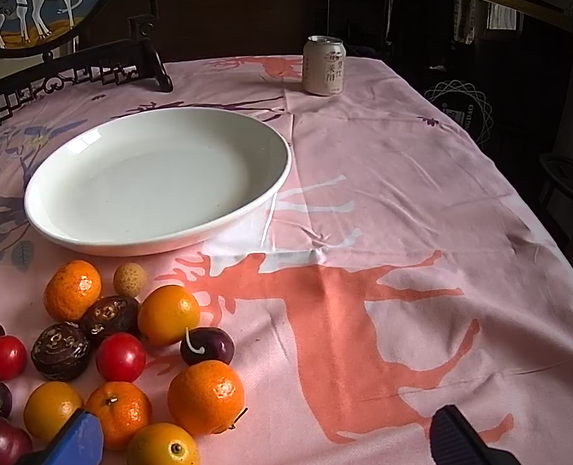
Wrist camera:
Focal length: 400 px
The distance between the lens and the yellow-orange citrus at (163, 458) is 0.150 metres.
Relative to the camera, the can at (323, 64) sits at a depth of 0.560 metres.
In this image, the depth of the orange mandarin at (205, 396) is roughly 0.177 metres.
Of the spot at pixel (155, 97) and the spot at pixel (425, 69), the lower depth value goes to the spot at pixel (155, 97).
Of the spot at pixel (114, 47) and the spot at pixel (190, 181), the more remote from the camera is the spot at pixel (114, 47).
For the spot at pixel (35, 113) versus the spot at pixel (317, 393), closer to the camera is the spot at pixel (317, 393).
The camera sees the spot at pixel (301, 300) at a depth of 0.266 metres.
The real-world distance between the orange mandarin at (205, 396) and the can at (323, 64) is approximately 0.519 metres.
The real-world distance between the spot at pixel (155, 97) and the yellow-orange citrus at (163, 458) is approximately 0.558 metres.
